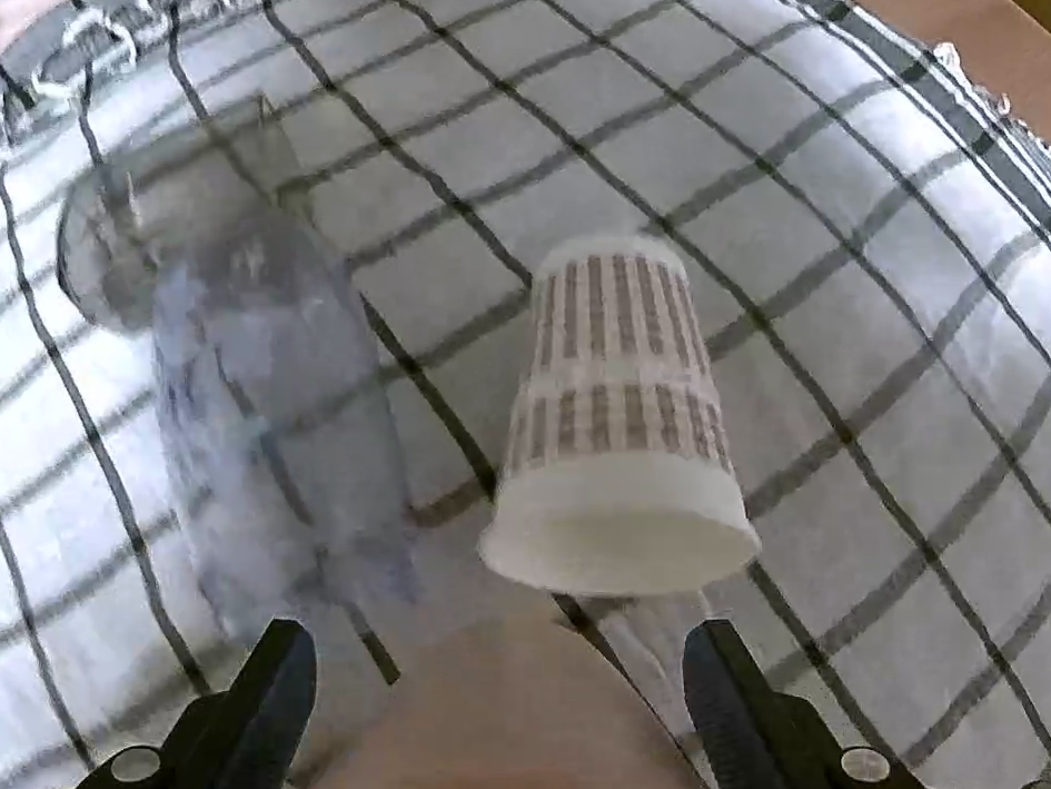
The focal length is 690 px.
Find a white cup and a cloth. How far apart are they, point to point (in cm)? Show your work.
White cup: pixel (620, 495), depth ≈ 14.9 cm
Cloth: pixel (997, 475), depth ≈ 21.1 cm
Difference across the image ≈ 16.5 cm
Depth difference = 21.1 - 14.9 = 6.2 cm
Distance = √(difference across the image² + depth difference²) = √(16.5² + 6.2²) = 17.6 cm
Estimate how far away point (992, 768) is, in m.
0.178
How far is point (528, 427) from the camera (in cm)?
17.5
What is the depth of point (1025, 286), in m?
0.235
